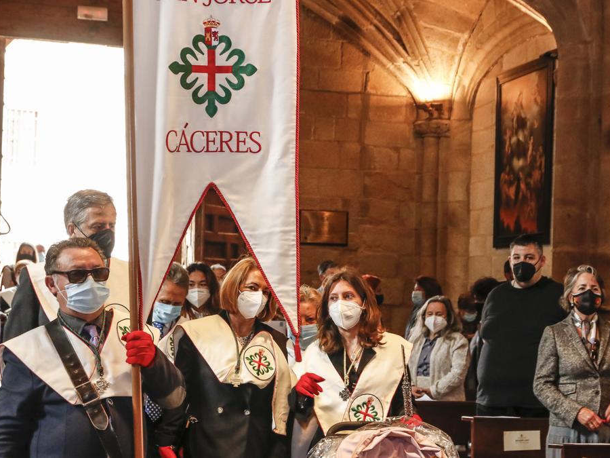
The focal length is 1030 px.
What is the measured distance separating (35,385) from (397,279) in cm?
1216

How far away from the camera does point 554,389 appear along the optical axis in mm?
5198

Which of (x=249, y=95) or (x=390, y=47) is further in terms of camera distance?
(x=390, y=47)

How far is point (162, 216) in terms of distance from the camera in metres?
3.12

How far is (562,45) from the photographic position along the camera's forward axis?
31.8 ft

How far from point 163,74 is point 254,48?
0.96 ft

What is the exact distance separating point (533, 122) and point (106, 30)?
5.58 metres

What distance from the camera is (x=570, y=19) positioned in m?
9.62

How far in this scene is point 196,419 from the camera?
402 centimetres

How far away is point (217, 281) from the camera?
19.4 ft

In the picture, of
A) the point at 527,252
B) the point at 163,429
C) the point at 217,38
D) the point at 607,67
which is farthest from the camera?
the point at 607,67

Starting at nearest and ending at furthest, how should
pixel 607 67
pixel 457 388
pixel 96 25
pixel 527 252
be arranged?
pixel 527 252 < pixel 457 388 < pixel 607 67 < pixel 96 25

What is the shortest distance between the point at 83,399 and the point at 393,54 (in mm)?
12055

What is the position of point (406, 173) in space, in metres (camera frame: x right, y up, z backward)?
(1.50, 0.82, -15.25)

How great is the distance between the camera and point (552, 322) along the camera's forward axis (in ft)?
19.6

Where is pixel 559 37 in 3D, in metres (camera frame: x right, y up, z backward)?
(2.42, 1.82, -9.76)

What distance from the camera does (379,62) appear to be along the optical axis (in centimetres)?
1498

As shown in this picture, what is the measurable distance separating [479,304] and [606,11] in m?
2.90

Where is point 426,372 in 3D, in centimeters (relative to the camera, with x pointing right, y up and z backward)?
(89, -104, -749)

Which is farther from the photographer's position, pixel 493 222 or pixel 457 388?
pixel 493 222

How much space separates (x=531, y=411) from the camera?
20.1 ft

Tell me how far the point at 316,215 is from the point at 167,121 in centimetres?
1157

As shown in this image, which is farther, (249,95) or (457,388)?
(457,388)
